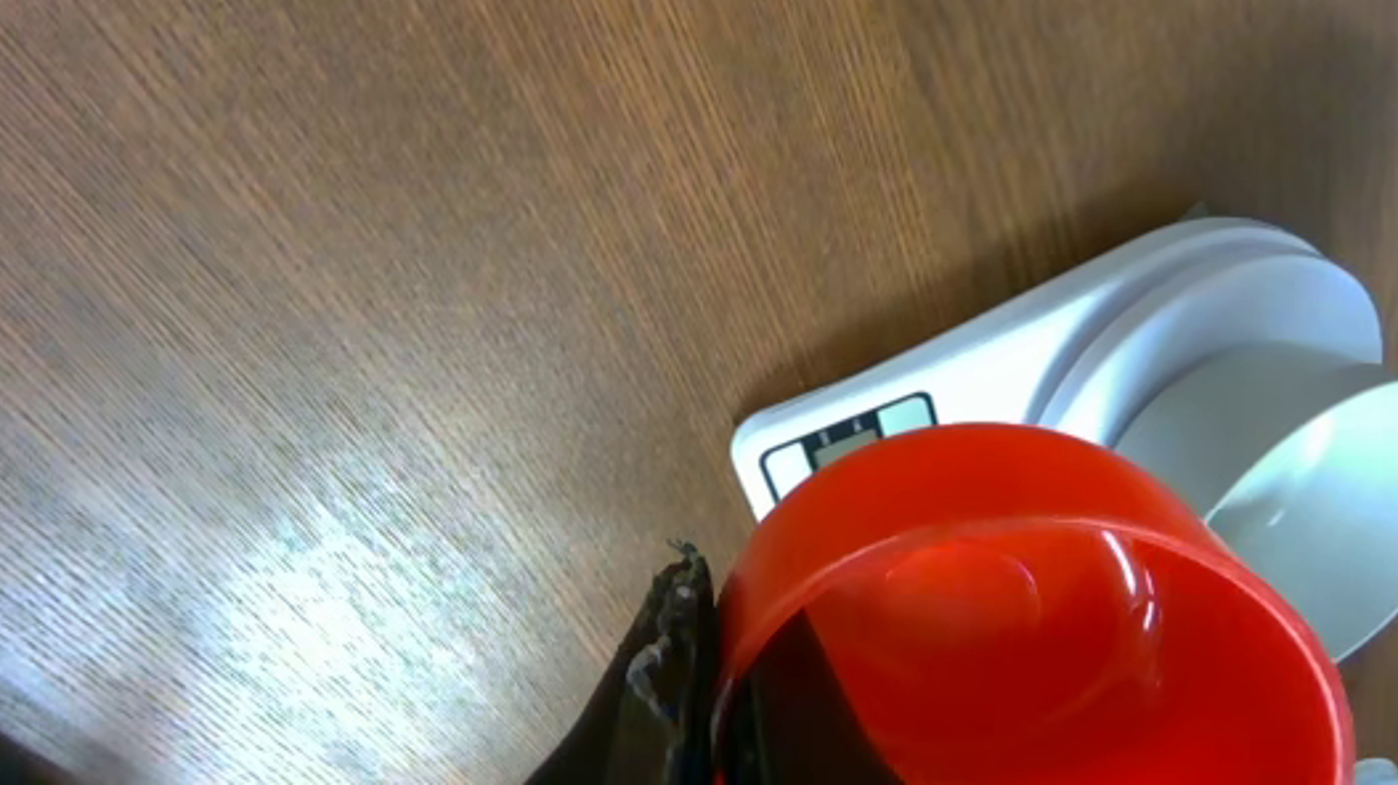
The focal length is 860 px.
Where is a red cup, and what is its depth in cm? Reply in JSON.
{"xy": [1062, 643], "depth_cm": 10.2}
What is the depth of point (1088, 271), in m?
0.272
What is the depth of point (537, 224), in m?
0.223
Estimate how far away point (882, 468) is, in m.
0.087
